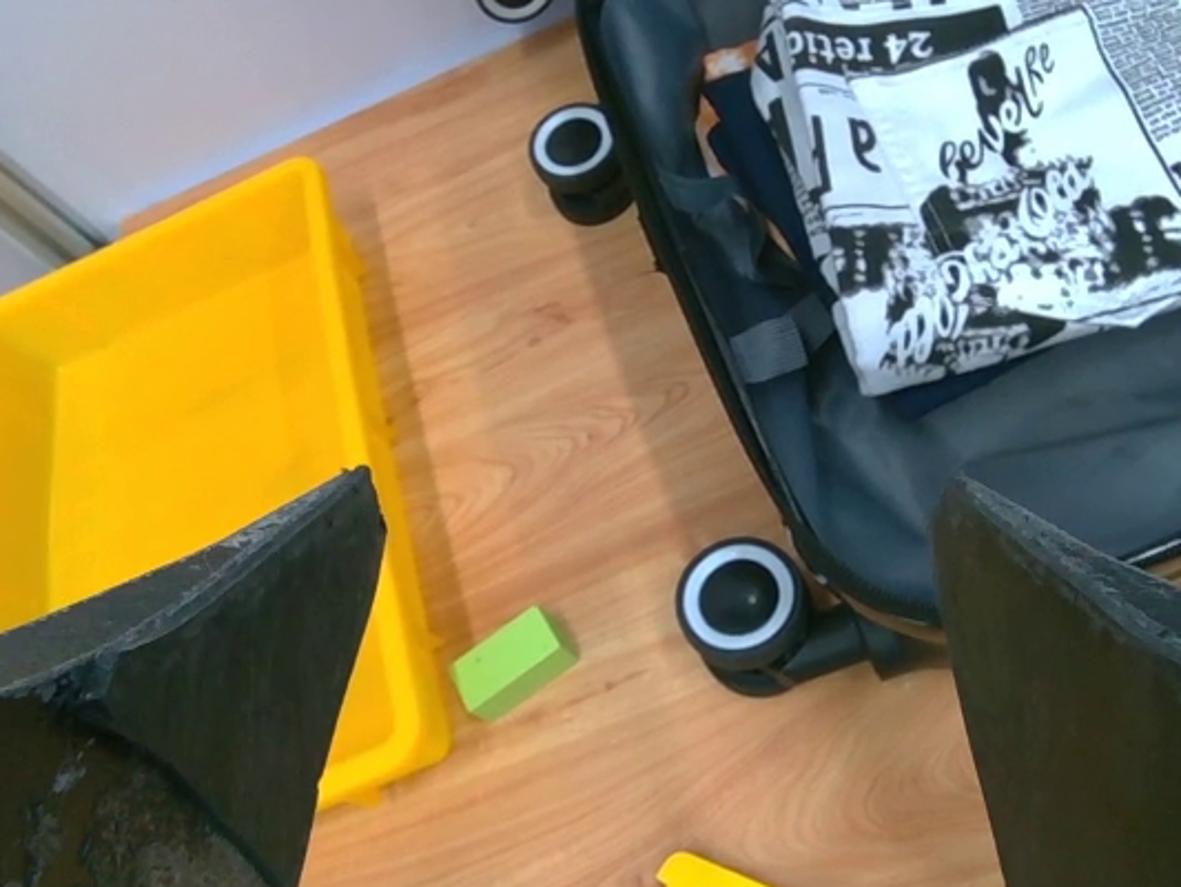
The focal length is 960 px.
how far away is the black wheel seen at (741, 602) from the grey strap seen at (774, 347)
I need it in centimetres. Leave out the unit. 10.3
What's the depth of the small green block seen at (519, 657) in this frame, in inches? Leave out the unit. 16.6
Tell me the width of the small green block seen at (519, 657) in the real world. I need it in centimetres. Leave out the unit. 3.2
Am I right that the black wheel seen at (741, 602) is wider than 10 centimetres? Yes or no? no
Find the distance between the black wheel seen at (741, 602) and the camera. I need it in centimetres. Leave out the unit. 38.2
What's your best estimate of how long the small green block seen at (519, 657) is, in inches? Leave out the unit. 2.1
